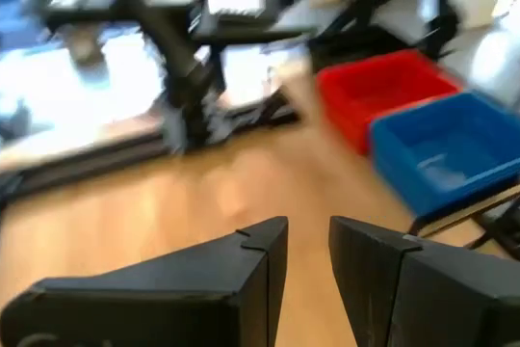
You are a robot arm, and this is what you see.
(1) Drag the blue basket at (453, 146) horizontally toward the nearest side edge of the frame. Which of its sides is at the front, right or left?
Solution: right
(2) Would a gripper entering from the left border of the photo reach the blue basket at (453, 146) sooner than one entering from the right border?
Solution: no
(3) To keep the red basket at (377, 86) in the shot while discarding one half, left or right, which half goes?
Solution: left
(4) Would the red basket at (377, 86) be cut away before the middle if you cropped the photo bit by bit from its right side?
Solution: yes
